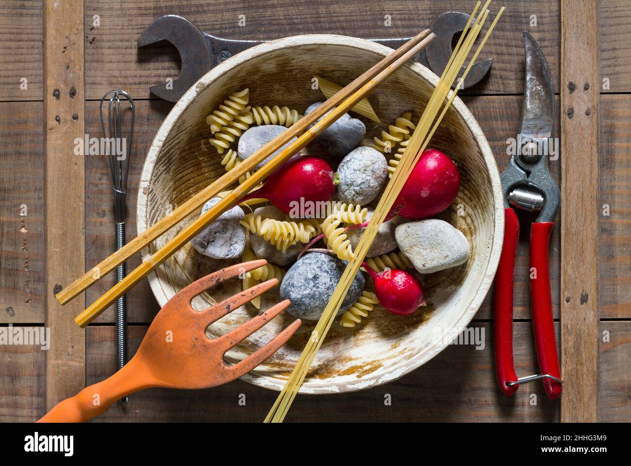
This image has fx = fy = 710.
<question>The pruning shears length? Give it in inches.</question>
<answer>8.1 in</answer>
<question>The metal wrench length? Give it in inches.</question>
<answer>8.1 in</answer>
<question>The wooden chopstick at pixel column 229, row 177 length? Give it in inches.</question>
<answer>9.5 in</answer>
<question>The wire whisk length? Give it in inches.</question>
<answer>7.3 in</answer>
